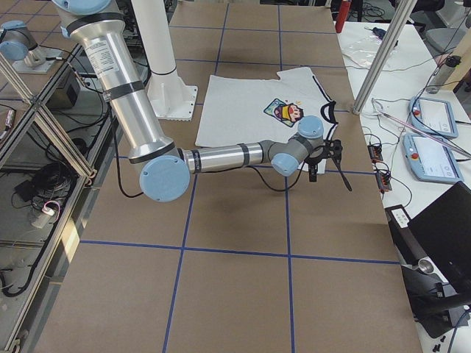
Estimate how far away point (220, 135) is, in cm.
134.5
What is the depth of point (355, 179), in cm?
120.2
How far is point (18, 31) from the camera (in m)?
1.54
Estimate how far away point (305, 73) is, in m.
1.64
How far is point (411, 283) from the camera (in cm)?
101.2
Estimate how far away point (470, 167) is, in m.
1.37
